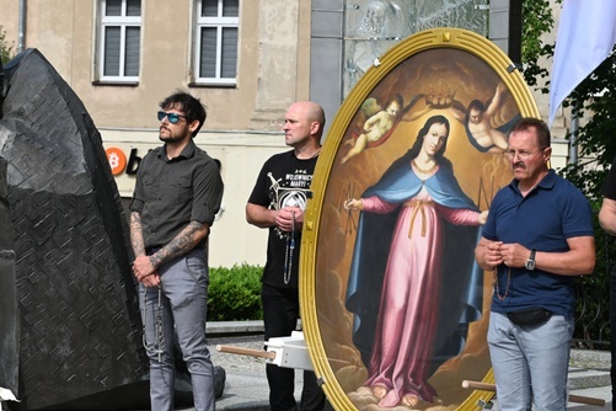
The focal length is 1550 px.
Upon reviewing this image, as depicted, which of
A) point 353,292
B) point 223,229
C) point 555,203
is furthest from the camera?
point 223,229

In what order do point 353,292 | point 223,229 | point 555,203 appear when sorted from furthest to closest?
point 223,229
point 353,292
point 555,203

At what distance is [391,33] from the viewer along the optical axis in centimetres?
1166

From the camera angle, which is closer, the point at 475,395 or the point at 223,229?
the point at 475,395

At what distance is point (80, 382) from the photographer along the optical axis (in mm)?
8961

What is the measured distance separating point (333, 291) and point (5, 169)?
2117 mm

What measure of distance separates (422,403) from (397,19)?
15.2ft

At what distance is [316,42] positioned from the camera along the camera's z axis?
11869 millimetres

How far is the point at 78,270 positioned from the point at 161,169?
3.42 ft

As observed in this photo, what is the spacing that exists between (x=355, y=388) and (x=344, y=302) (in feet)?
1.52

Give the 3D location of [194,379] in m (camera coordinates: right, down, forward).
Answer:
(-0.61, 0.94, 8.32)

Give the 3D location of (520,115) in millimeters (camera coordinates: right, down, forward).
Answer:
(1003, -426, 7304)

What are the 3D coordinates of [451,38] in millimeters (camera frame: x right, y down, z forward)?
(714, -826, 7685)

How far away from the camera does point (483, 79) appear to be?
24.7 feet

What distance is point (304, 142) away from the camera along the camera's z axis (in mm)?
8889

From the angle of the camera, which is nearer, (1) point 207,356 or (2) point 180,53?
(1) point 207,356

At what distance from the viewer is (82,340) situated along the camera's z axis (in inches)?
354

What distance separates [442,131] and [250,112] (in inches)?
856

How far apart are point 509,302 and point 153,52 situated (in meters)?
23.8

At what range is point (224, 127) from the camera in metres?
29.5

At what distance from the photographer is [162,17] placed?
2980 cm

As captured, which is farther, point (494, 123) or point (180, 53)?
point (180, 53)

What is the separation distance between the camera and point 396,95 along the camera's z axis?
26.4 ft
